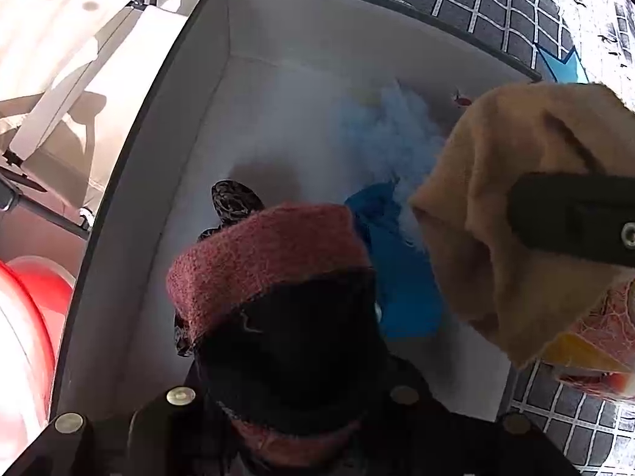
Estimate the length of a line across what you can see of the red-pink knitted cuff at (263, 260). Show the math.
True span ≈ 5.2 cm
Opposite edges: (170, 301), (352, 223)
Apparent span = √((352 - 170)² + (301 - 223)²) = 198 px
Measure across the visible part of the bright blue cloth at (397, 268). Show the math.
True span ≈ 9.2 cm
Opposite edges: (373, 185), (417, 336)
Apparent span = √((417 - 373)² + (336 - 185)²) = 157 px
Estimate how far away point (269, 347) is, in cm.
7.7
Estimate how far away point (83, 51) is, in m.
0.574
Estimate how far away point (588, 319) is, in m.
0.115
